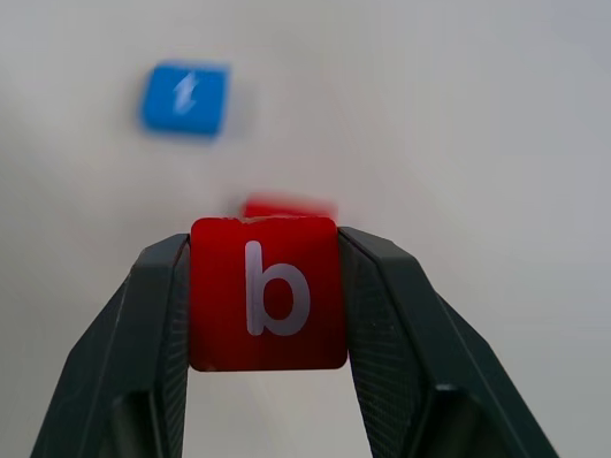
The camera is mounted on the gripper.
**Tell me if the blue block would slide into a 0.08 m opening without touching the sides. Reply YES or NO.**
YES

